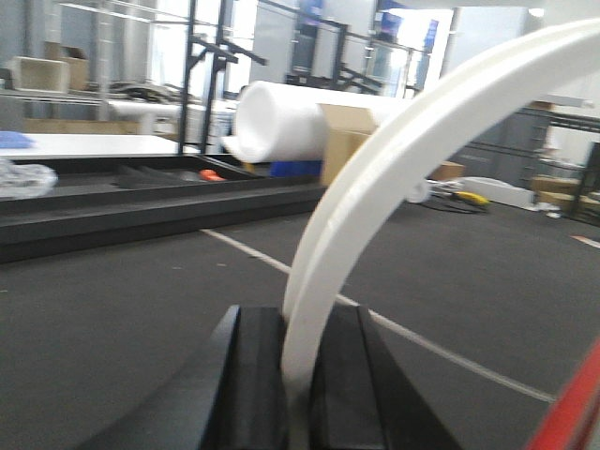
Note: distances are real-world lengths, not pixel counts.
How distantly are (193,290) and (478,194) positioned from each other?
1.669 meters

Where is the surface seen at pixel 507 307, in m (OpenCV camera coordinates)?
(0.478, 0.228, 1.028)

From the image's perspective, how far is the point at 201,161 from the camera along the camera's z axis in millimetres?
2044

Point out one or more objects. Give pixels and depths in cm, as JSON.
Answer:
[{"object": "PVC pipe", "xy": [395, 159], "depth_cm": 9.0}, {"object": "foam roll", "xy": [290, 117], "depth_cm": 185.6}, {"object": "long black tray", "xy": [141, 192], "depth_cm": 120.7}]

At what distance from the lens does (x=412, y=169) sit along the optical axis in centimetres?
8.8

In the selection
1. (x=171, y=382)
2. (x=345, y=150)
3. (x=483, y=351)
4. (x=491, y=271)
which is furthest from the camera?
(x=345, y=150)

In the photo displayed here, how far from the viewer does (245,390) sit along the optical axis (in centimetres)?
8.7

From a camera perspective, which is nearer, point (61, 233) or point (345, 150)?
point (61, 233)

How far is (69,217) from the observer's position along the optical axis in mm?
911

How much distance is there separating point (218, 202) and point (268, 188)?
268 mm

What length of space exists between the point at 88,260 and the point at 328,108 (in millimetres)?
1160

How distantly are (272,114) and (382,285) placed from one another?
0.976m

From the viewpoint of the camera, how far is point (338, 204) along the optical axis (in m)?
0.103

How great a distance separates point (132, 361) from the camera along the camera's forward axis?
67.8 centimetres

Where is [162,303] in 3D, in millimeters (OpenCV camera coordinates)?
(-236, 184, 862)

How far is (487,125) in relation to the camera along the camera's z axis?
0.090 metres

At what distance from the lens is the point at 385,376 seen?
8.9 centimetres

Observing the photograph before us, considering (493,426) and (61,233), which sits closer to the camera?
(493,426)
